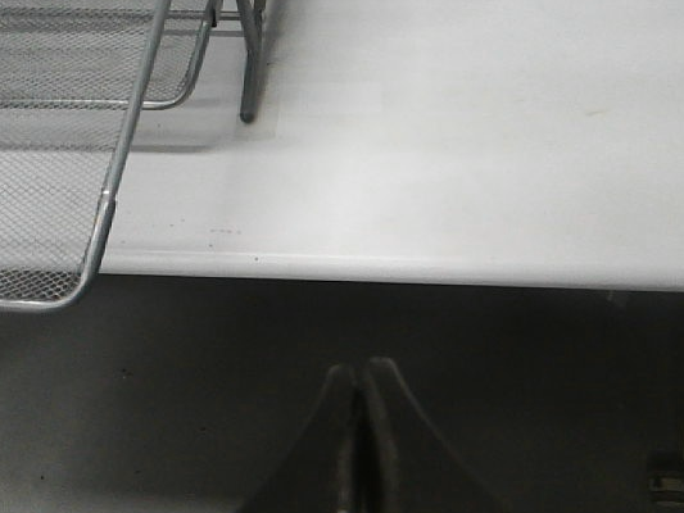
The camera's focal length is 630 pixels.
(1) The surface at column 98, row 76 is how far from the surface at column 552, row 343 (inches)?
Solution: About 29.3 inches, straight-line.
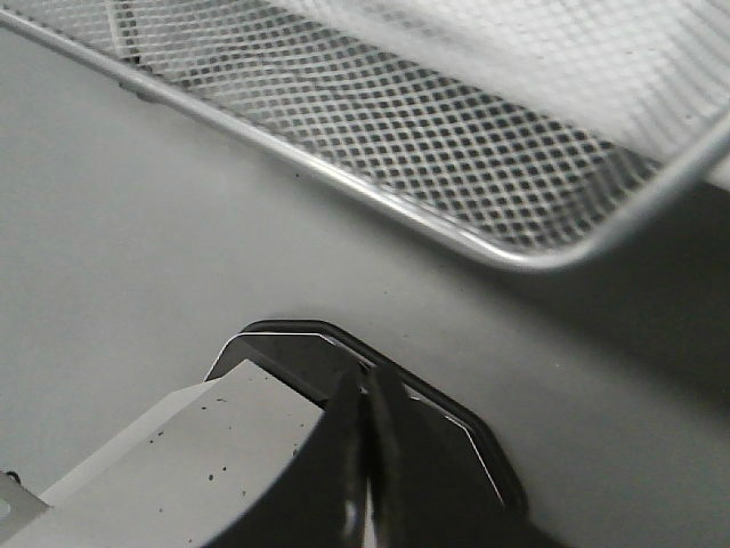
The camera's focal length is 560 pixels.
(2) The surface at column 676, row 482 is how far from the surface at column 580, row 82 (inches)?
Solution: About 30.7 inches, straight-line.
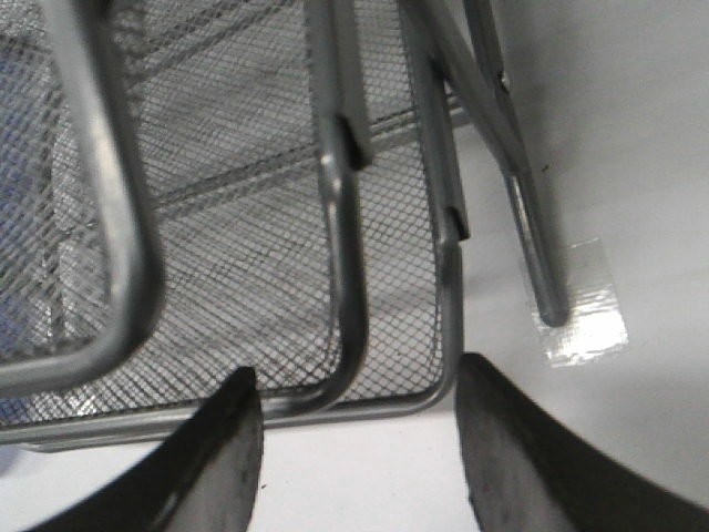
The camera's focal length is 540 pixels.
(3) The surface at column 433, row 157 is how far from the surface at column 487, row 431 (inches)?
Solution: About 3.4 inches, straight-line.
